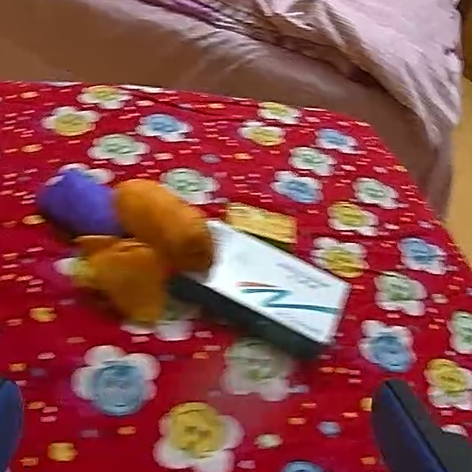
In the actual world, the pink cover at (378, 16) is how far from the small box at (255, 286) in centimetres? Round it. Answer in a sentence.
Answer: In the real scene, the pink cover at (378, 16) and the small box at (255, 286) are separated by 79 centimeters, point to point.
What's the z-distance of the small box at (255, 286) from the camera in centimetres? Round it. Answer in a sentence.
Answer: From the lens, the small box at (255, 286) is about 27 centimeters away.
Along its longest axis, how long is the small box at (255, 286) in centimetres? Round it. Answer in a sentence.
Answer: At full length, the small box at (255, 286) measures close to 7 centimeters.
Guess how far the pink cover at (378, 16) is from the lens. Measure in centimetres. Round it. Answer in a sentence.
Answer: Relative to the camera, the pink cover at (378, 16) sits at a depth of 84 centimeters.
